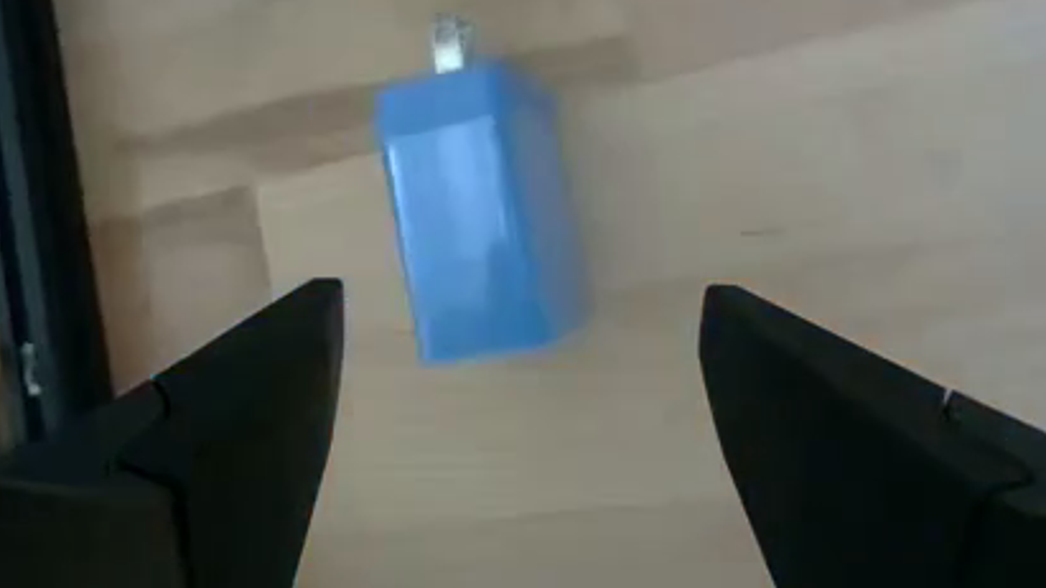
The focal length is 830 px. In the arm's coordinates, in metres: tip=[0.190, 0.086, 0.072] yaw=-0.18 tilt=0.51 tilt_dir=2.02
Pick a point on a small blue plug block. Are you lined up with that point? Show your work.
Small blue plug block: pixel (479, 207)
Spot straight below the gripper: (603, 275)
Gap right in the image ≈ -0.017 m
Gap up in the image ≈ 0.015 m
Image right, in the arm's axes = (cos(yaw), sin(yaw)) = (cos(-0.18), sin(-0.18)) = (0.984, -0.179)
Image up, in the arm's axes = (-sin(yaw), cos(yaw)) = (0.179, 0.984)
Move = gap right × image right + gap up × image up = -0.017 × (0.984, -0.179) + 0.015 × (0.179, 0.984) = (-0.014, 0.018) m
Target = tip + move = (0.190, 0.086) + (-0.014, 0.018) = (0.176, 0.104) m
Distance to move = √((-0.014)² + 0.018²) = 0.023 m
Lined up (within 0.02 m)? 0.023 ≥ 0.02, so no
